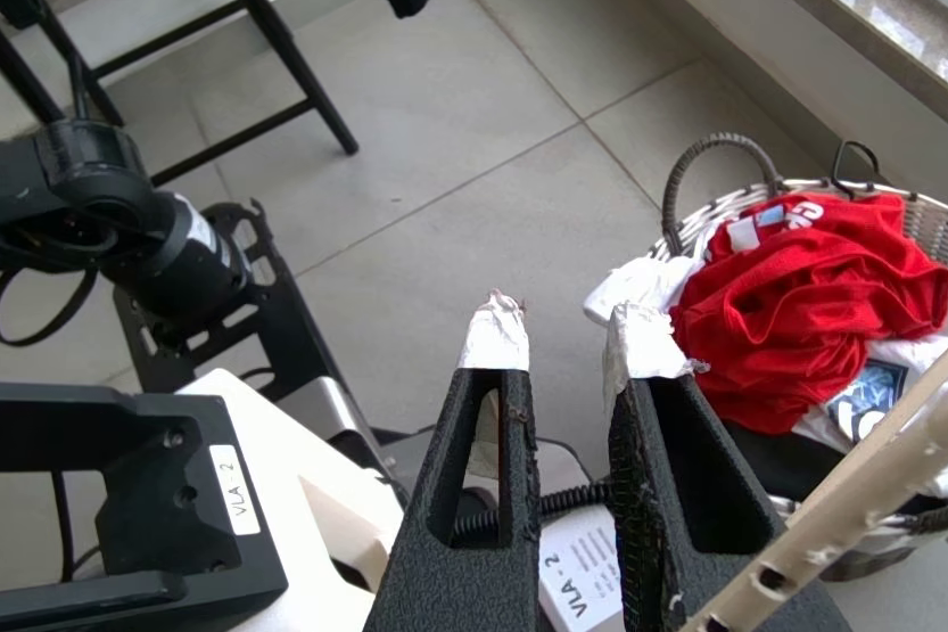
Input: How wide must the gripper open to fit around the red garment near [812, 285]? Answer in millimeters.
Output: The red garment near [812, 285]: about 182 millimeters.
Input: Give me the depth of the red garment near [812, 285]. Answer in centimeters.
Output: 56.2 centimeters from the camera.
